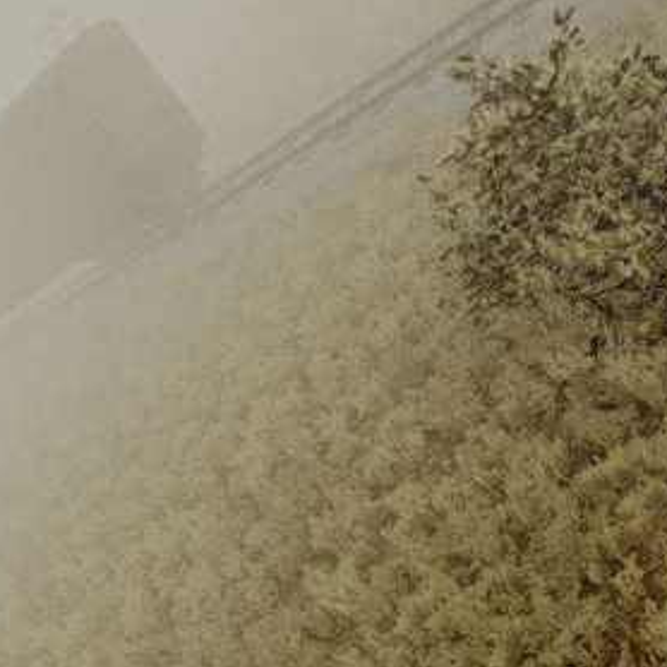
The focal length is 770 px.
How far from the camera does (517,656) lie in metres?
6.12

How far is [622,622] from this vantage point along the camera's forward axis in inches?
217

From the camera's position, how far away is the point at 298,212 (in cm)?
1608

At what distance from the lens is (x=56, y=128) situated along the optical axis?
18.3 metres

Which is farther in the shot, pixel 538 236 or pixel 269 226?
pixel 269 226

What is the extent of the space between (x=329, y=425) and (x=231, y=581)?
2.33 meters

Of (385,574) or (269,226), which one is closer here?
(385,574)

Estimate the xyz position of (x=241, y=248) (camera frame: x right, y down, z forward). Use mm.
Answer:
(-2127, -1772, 17133)

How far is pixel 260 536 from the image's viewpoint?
900 centimetres

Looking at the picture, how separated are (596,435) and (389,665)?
8.78 ft

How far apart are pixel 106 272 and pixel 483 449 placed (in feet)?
53.4

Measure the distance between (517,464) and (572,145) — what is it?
277 cm

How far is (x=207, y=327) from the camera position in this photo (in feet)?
47.8

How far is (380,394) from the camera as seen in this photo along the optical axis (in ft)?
30.7

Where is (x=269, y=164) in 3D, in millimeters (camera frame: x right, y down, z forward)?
(-1645, -3894, 18947)

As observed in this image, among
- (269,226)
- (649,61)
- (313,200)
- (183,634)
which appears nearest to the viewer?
(649,61)

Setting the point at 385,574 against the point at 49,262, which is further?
the point at 49,262

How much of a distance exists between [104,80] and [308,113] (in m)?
5.88

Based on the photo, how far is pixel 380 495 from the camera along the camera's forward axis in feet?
28.7

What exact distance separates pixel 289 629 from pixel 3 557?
742 centimetres

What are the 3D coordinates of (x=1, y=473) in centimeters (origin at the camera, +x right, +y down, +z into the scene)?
(-779, 328, 1683)

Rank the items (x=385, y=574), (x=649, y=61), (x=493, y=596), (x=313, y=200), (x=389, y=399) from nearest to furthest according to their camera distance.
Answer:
(x=493, y=596)
(x=649, y=61)
(x=385, y=574)
(x=389, y=399)
(x=313, y=200)

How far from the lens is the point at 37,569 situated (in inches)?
465
